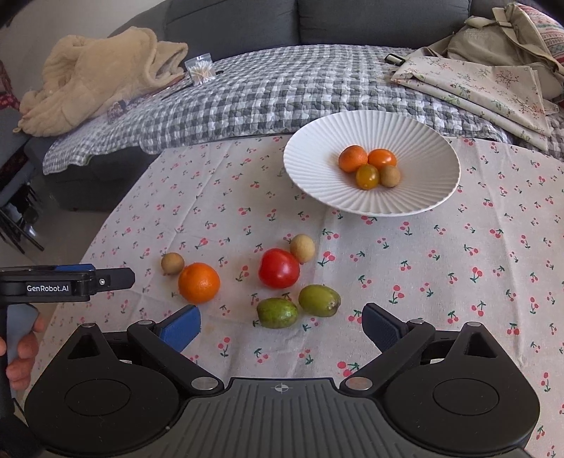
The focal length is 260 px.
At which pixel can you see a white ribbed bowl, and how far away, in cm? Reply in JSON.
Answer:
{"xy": [307, 176], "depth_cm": 29.0}

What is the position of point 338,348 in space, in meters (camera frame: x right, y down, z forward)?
(0.046, 0.086, 0.202)

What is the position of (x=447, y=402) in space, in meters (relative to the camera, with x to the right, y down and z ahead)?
(0.038, 0.036, 0.043)

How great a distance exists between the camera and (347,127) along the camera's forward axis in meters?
0.35

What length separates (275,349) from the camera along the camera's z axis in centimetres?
21.4

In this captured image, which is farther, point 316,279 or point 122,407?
point 316,279

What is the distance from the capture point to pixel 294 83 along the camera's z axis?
41.8cm

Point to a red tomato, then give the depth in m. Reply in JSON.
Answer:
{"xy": [279, 268], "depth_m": 0.235}

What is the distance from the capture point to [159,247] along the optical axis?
32.6cm

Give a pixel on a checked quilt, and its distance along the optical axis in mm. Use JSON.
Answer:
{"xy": [282, 88], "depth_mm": 419}

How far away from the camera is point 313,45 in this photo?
663 mm

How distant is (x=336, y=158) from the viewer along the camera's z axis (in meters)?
0.33

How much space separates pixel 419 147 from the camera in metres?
0.30

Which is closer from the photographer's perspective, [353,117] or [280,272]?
[280,272]

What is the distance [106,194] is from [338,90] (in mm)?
880

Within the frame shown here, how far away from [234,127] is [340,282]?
346 millimetres

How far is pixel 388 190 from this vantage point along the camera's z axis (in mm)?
284

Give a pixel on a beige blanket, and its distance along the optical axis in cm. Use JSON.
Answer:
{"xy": [95, 78], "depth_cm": 73.9}

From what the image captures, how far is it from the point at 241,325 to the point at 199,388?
187mm

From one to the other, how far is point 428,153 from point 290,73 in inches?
13.19

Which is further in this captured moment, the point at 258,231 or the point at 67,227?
the point at 67,227

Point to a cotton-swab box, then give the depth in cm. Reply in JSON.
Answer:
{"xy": [201, 70], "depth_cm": 55.9}
